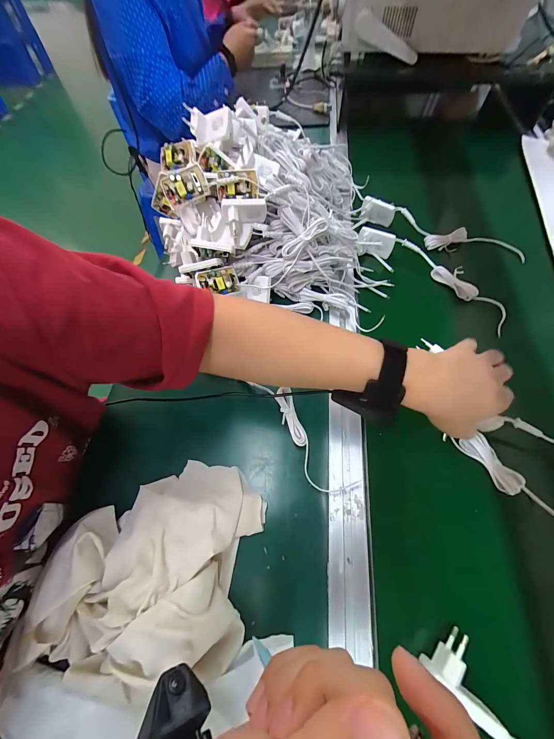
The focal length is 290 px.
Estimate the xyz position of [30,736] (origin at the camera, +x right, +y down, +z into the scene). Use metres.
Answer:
(-0.198, 0.295, 0.234)

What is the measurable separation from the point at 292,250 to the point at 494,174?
0.64 meters

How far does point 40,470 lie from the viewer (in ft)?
0.82

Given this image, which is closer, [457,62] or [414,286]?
[414,286]

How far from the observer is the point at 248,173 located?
396 millimetres

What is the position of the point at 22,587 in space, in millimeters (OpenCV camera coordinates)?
(-225, 193, 258)

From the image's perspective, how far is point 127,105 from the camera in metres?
0.83

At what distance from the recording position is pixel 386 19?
0.59 meters

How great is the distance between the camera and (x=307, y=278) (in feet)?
1.46

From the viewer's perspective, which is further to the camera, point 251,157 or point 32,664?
point 251,157

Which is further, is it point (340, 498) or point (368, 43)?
point (368, 43)

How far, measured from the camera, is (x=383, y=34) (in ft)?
1.99

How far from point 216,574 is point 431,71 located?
3.471 ft

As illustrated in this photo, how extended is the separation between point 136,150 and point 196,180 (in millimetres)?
902

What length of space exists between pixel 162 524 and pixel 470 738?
0.812 ft

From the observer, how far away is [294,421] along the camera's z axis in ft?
1.15

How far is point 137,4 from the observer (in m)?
0.66

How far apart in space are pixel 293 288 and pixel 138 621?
1.351ft

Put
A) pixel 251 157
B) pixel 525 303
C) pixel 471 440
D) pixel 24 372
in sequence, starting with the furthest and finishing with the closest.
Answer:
pixel 525 303, pixel 251 157, pixel 471 440, pixel 24 372

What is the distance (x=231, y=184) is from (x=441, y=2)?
2.061ft

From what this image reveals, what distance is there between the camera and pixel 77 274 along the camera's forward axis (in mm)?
205

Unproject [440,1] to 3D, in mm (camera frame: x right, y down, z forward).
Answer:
(317, -714, 566)

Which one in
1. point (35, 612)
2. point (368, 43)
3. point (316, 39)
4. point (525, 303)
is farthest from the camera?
point (316, 39)
